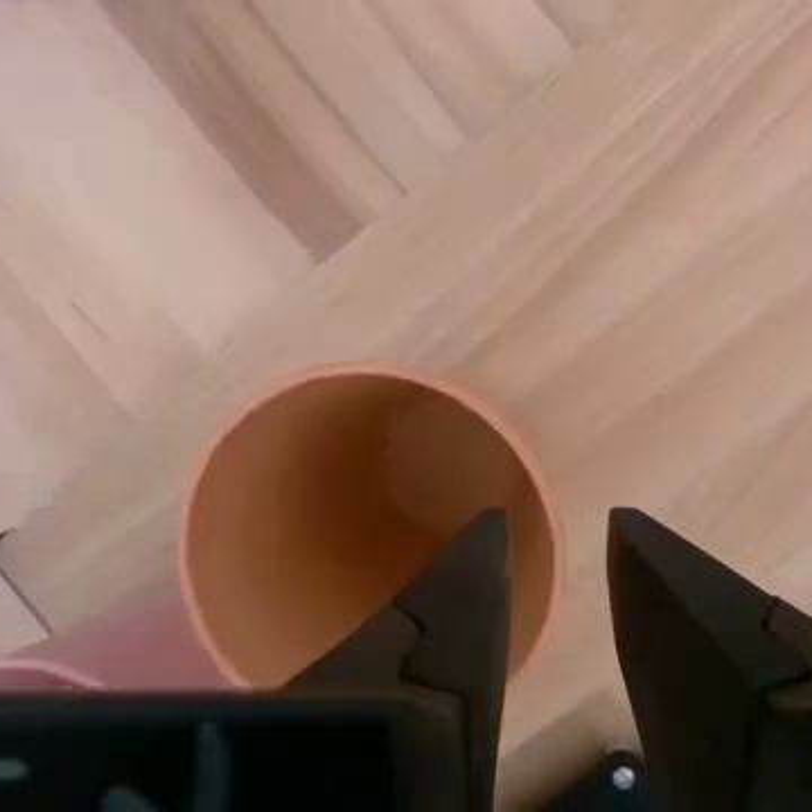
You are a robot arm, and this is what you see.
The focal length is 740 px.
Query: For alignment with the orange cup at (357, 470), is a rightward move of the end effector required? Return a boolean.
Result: False
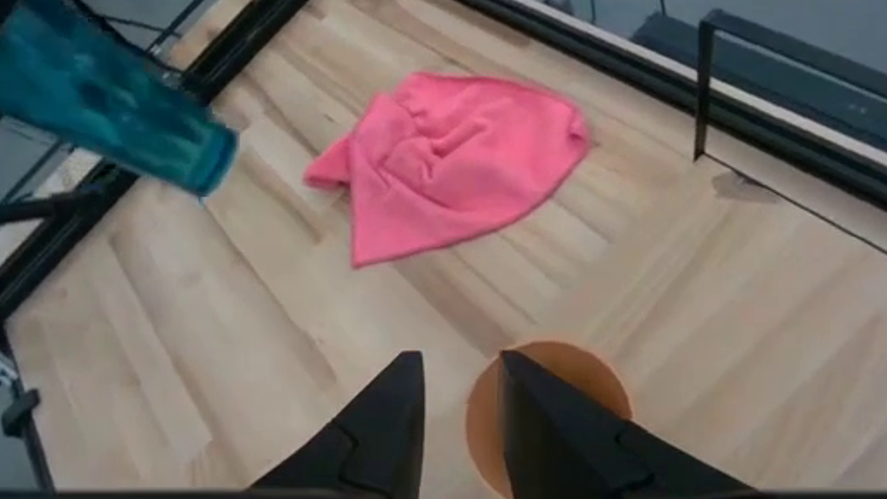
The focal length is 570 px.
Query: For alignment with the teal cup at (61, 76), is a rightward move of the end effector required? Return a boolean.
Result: False
